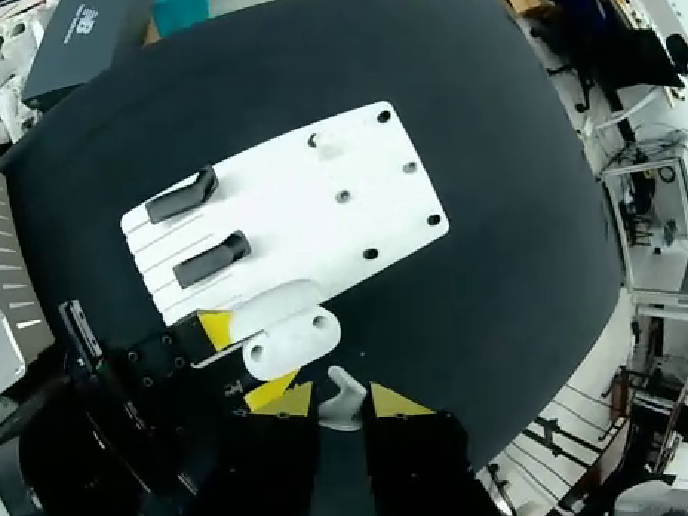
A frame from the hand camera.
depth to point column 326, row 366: 0.297 meters
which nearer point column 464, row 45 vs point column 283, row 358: Point column 283, row 358
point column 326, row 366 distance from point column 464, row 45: 0.465 meters
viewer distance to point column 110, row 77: 0.231 meters
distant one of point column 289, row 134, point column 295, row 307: Point column 289, row 134
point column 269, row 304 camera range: 0.132 meters
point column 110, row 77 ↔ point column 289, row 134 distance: 0.228 meters
